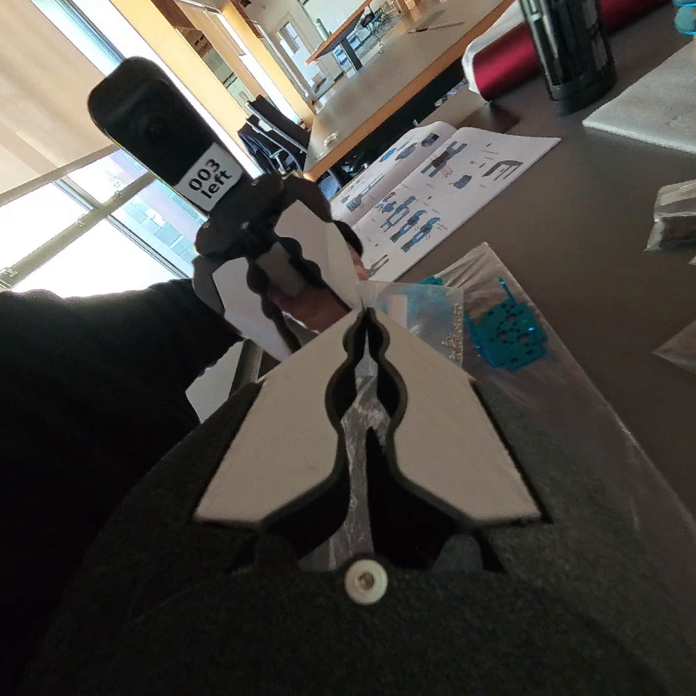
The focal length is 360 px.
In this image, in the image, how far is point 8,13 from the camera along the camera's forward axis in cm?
250.8

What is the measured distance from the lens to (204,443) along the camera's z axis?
3.14 inches

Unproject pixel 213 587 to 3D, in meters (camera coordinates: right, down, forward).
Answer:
(-0.019, 0.033, 0.052)

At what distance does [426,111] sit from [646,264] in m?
1.035

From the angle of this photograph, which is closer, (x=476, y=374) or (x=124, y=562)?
(x=124, y=562)

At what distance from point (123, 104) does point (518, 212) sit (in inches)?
11.31

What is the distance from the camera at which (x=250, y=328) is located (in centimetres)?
18.4

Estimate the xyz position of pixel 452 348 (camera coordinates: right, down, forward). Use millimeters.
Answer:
(45, 0, 154)

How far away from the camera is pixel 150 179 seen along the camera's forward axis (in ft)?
10.693

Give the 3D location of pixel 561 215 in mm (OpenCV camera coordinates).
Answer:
(165, -102, 271)

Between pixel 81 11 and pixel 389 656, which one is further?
pixel 81 11

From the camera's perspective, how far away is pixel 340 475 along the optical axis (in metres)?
0.072

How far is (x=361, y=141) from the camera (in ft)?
3.404

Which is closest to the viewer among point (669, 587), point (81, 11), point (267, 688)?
point (267, 688)

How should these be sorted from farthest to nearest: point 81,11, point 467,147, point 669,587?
1. point 81,11
2. point 467,147
3. point 669,587

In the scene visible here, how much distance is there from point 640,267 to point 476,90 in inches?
18.01

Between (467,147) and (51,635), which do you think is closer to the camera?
(51,635)

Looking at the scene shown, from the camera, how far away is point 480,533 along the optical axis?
2.38 inches

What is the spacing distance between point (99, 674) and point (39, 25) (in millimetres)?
4115

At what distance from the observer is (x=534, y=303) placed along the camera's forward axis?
236mm

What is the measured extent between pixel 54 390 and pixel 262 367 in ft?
0.639

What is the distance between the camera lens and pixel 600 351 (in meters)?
0.187

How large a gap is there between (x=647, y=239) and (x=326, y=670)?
0.267m
